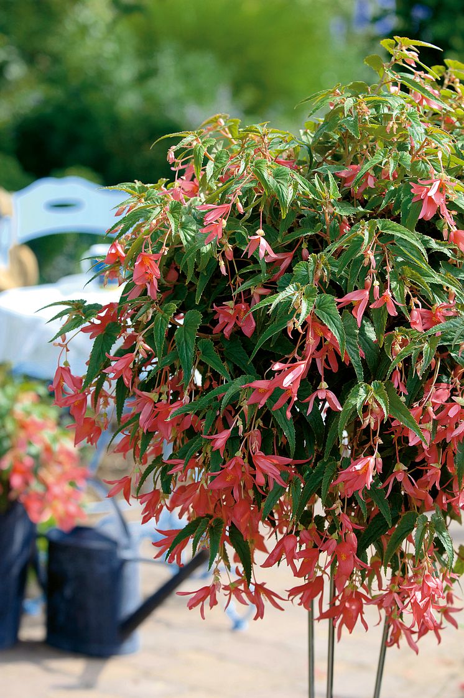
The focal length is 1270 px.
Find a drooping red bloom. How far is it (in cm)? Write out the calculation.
Position in the image: (147, 273)
Edge pixels: (148, 253), (150, 297)
Size in the image = √((150 − 148)² + (297 − 253)²) = 44 px
True size ≈ 6.1 cm
Distance from the camera = focal length × true size ÷ size in the image = 1270 × 6.1 ÷ 44 = 176.1 cm
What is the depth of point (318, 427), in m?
1.738
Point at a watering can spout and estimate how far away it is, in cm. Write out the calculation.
Position in the image: (159, 596)
Edge pixels: (119, 634), (206, 551)
Size in the image = √((206 − 119)² + (634 − 551)²) = 120 px
True size ≈ 26.0 cm
Distance from the camera = focal length × true size ÷ size in the image = 1270 × 26.0 ÷ 120 = 275.2 cm
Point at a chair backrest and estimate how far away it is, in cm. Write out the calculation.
Position in the image: (62, 209)
Edge pixels: (13, 214), (124, 197)
Size in the image = √((124 − 13)² + (214 − 197)²) = 112 px
True size ≈ 30.9 cm
Distance from the camera = focal length × true size ÷ size in the image = 1270 × 30.9 ÷ 112 = 350.4 cm
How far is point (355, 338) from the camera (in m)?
1.708
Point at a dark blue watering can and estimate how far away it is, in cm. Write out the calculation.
Position in the image: (99, 588)
Edge pixels: (81, 652), (116, 501)
Size in the image = √((116 − 81)² + (652 − 501)²) = 155 px
True size ≈ 34.5 cm
Distance from the camera = focal length × true size ÷ size in the image = 1270 × 34.5 ÷ 155 = 282.7 cm
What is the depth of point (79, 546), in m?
2.803
